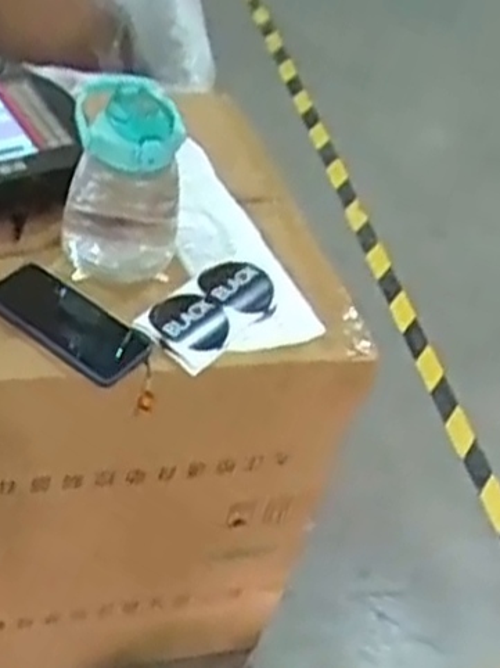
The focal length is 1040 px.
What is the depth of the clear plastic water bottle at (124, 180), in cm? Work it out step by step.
Endpoints: (135, 76), (115, 283)
Real size ≈ 20.9 cm
Apparent size = √((135 - 115)² + (283 - 76)²) = 208 px
Depth = focal length · real size / apparent size = 1040 · 20.9 / 208 = 104.5 cm
